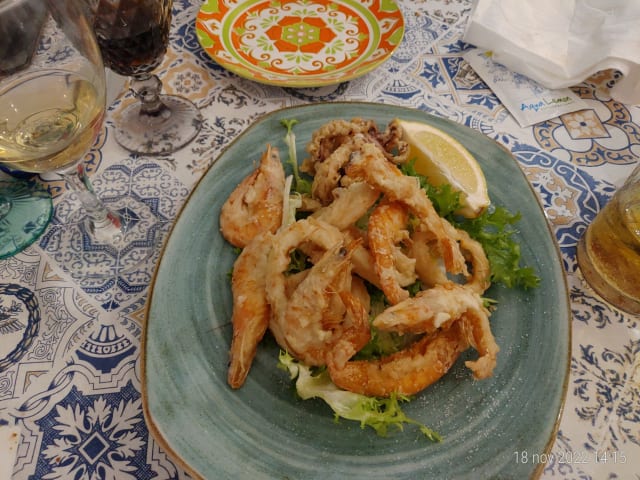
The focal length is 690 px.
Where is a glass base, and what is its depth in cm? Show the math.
Pixel: (105, 241)
Opposite edges: (40, 245), (161, 238)
Span in the image = sqrt((161 - 40)**2 + (245 - 238)**2) = 121 px
Real span ~ 8.0 cm
Depth = focal length * real span / span in the image = 690 * 8.0 / 121 = 45.6 cm
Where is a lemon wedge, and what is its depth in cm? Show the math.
Pixel: (447, 164)
Opposite edges: (401, 119), (487, 206)
Span in the image = sqrt((487 - 401)**2 + (206 - 119)**2) = 122 px
Real span ~ 7.9 cm
Depth = focal length * real span / span in the image = 690 * 7.9 / 122 = 44.7 cm
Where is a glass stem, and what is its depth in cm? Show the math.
Pixel: (93, 206)
Opposite edges: (71, 170), (113, 238)
Span in the image = sqrt((113 - 71)**2 + (238 - 170)**2) = 80 px
Real span ~ 5.2 cm
Depth = focal length * real span / span in the image = 690 * 5.2 / 80 = 44.9 cm
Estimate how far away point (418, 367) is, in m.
0.36
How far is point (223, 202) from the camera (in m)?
0.43
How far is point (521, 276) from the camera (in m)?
0.40
